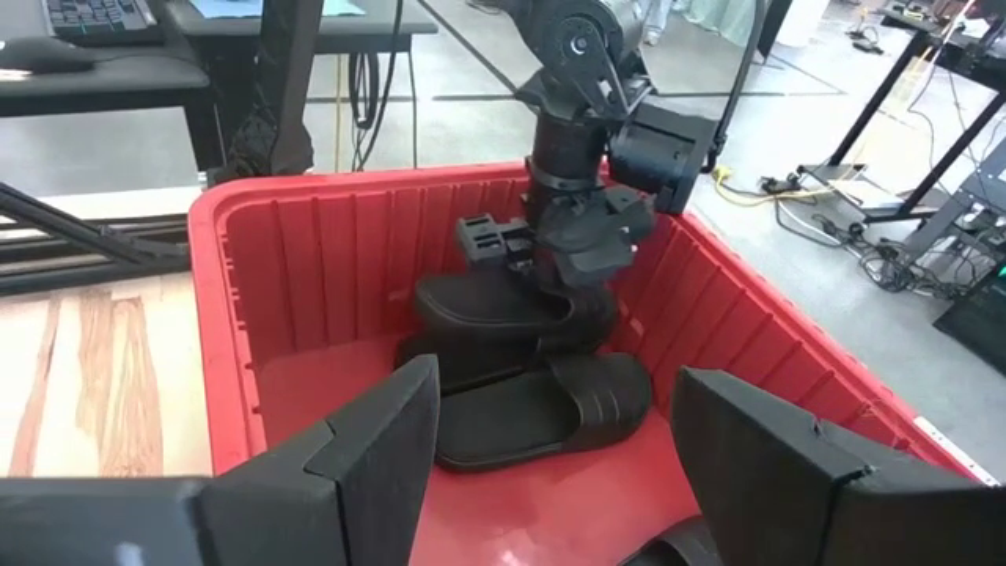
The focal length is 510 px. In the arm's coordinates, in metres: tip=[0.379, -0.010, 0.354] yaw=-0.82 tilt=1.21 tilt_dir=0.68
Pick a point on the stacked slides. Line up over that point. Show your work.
Stacked slides: at (535, 392)
Going straight down, the gripper lands: below the picture
Error right in the picture ≈ 0.092 m
Error up in the picture ≈ 0.255 m
Picture right, in the arm's axes = (cos(yaw), sin(yaw)) = (cos(-0.82), sin(-0.82)) = (0.682, -0.731)
Picture up, in the arm's axes = (-sin(yaw), cos(yaw)) = (0.731, 0.682)
Move = error right · picture right + error up · picture up = 0.092 · (0.682, -0.731) + 0.255 · (0.731, 0.682) = (0.249, 0.107) m
Target = tip + move = (0.379, -0.010) + (0.249, 0.107) = (0.628, 0.097) m
Length of the move = √(0.249² + 0.107²) = 0.271 m
Lined up already (within 0.02 m)? 0.271 ≥ 0.02, so no
